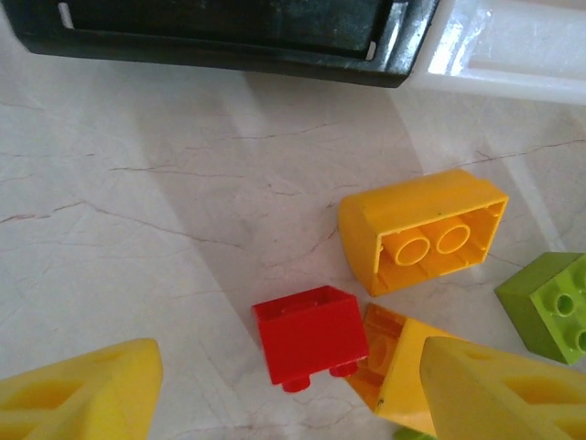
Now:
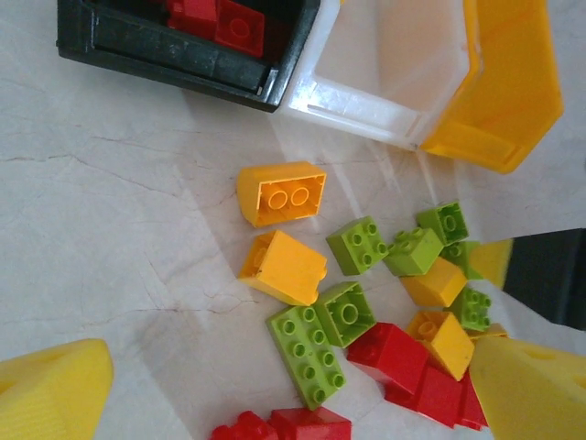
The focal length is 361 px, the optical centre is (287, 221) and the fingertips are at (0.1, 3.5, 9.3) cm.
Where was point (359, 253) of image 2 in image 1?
[567, 328]
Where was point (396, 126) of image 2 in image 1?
out of view
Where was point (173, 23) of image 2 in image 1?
out of view
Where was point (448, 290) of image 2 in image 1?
out of view
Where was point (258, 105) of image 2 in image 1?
[370, 79]
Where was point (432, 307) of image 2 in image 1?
out of view
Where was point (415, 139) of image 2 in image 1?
out of view
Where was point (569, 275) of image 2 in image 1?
out of view
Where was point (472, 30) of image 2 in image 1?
out of view
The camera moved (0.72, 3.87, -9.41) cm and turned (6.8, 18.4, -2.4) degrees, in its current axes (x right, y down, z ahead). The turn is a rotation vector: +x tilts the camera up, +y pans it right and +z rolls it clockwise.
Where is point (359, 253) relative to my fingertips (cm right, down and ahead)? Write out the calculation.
Match in image 1: (567, 328)
Lens distortion: small
With the camera's turn undone = (567, 328) rotated by (-6.8, -18.4, 2.4) degrees = (416, 363)
Parallax in y = 363 - 253 = 110 px
Pixels from centre = 363 - 221 = 142 px
Depth = (focal length · move down - pixels from centre · move ahead) / parallax = (361 · 3.87 - 142 · (-9.41)) / 110 = (1397.07 - (-1336.22)) / 110 = 2733.29 / 110 = 24.8 cm
Right of the camera = (x - centre x) · depth / focal length = (359 - 287) · 24.8 / 361 = 4.9 cm
Down from the camera = (y - centre y) · depth / focal length = (253 - 221) · 24.8 / 361 = 2.2 cm
From the fingertips = (right, down, depth) - fingertips = (4.9, 2.2, 24.8) - (0.1, 3.5, 9.3) = (4.8, -1.3, 15.5) cm
Between the fingers? no
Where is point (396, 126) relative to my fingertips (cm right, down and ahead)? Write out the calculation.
Match in image 1: out of view, so can't triangulate
Estimated depth ≈ 26.3 cm
Right of the camera = (x - centre x) · depth / focal length = (396 - 287) · 26.3 / 361 = 7.9 cm
Down from the camera = (y - centre y) · depth / focal length = (126 - 221) · 26.3 / 361 = -6.9 cm
From the fingertips = (right, down, depth) - fingertips = (7.9, -6.9, 26.3) - (0.1, 3.5, 9.3) = (7.8, -10.4, 17.0) cm
Between the fingers? no
